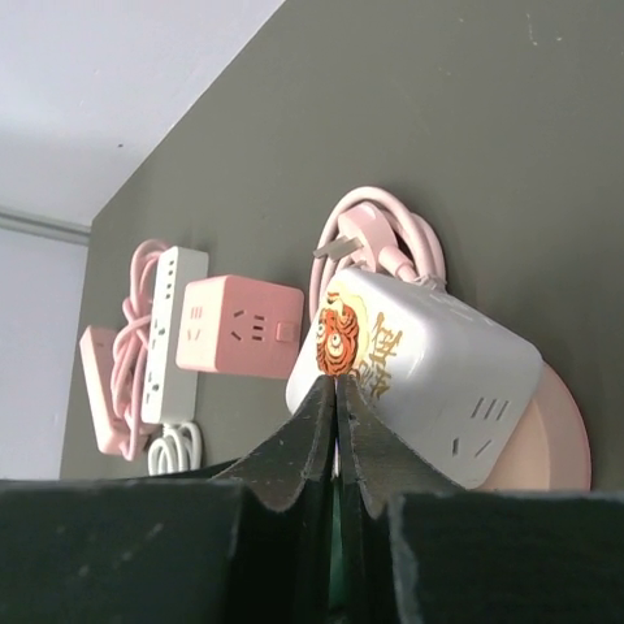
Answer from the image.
Which way does the plug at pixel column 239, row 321 need to move relative to the camera to reach the pink round socket, farther or closer? Answer: Closer.
With the wrist camera held in place, toward which side should the pink round socket be moved to centre it horizontally in the image? Answer: Left.
which way does the pink round socket need to move to get to the plug? left or right? Answer: Left.
quick one: in the image, would the pink round socket go down or up to get to the plug? Answer: Up.
